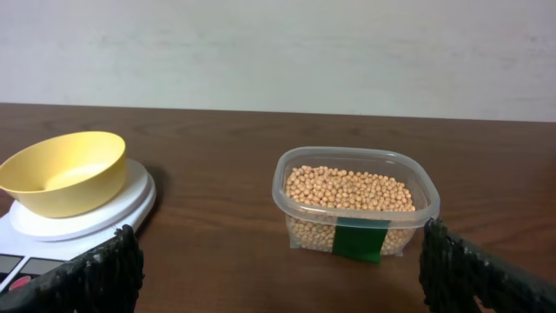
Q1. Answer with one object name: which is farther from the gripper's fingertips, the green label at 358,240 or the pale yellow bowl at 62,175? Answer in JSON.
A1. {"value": "pale yellow bowl"}

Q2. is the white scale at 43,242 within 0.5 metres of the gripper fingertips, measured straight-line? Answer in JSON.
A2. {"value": true}

